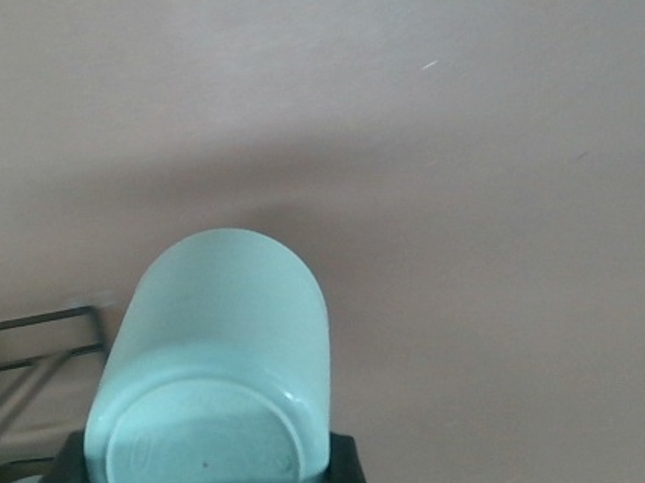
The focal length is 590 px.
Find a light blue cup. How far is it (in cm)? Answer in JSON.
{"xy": [208, 429], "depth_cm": 12.7}
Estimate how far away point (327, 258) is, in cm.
37.9
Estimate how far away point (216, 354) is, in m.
0.125
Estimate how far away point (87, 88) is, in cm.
35.5
